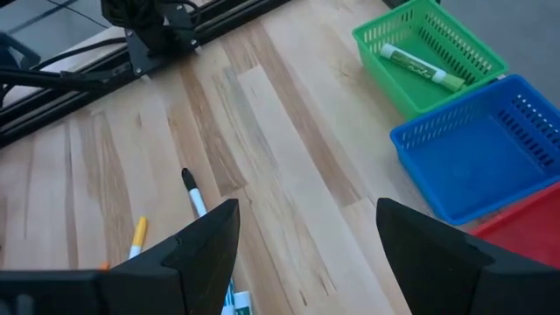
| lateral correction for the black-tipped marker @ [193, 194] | left |
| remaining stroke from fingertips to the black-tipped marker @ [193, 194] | 9.7 inches |
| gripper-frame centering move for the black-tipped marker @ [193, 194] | left 5.1 inches, then down 4.9 inches |
